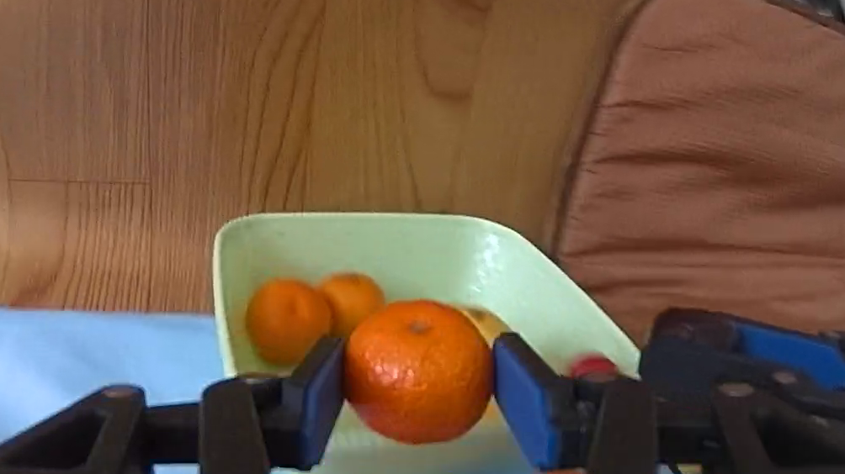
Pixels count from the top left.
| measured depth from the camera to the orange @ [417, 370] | 5.2 inches |
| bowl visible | yes |
